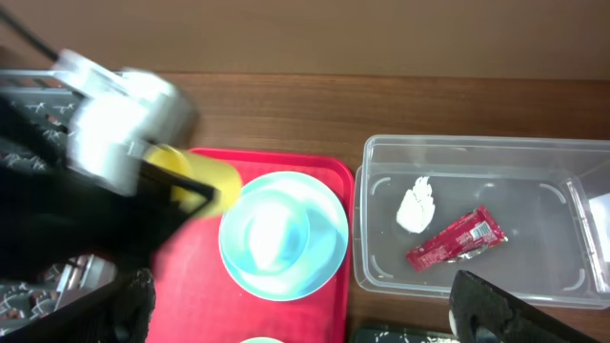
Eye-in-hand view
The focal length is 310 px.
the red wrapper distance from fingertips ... 39.9 centimetres.
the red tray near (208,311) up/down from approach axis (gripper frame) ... Down 28.2 centimetres.
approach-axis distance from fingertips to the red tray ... 23.3 centimetres.
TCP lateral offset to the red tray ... Left 13.1 centimetres.
